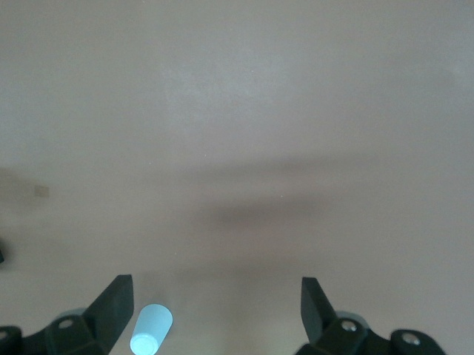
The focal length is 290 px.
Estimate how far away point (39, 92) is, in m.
0.546
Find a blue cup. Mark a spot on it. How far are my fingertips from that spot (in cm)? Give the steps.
Where the fingertips would meet: pixel (219, 282), depth ~ 16.4 cm
Blue cup: pixel (152, 329), depth ~ 57.7 cm
Forward = object depth - fingertip depth = 57.7 - 16.4 = 41.3 cm
Right of the fingertips ~ -16.5 cm
Down from the fingertips ~ 24.7 cm
Total distance = sqrt(forward**2 + right**2 + down**2) = sqrt(41.3**2 + (-16.5)**2 + 24.7**2) = 50.9 cm
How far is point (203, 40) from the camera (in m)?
0.525
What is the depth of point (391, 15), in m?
0.514
